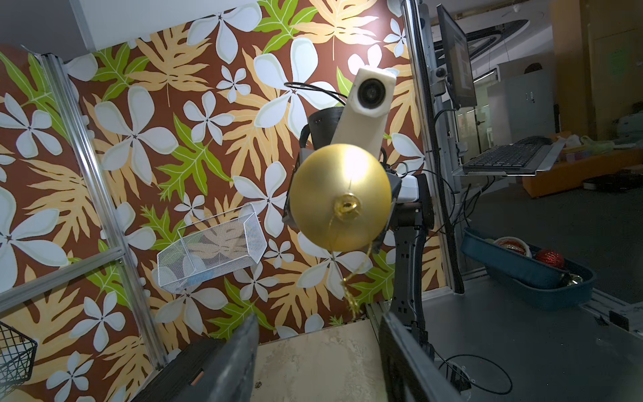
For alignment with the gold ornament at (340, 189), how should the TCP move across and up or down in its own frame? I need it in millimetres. 10 mm right and 43 mm up
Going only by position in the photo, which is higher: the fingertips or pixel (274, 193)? pixel (274, 193)
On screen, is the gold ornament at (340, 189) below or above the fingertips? above
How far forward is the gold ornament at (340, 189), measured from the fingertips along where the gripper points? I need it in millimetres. 36 mm
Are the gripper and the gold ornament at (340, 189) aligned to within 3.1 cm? nope
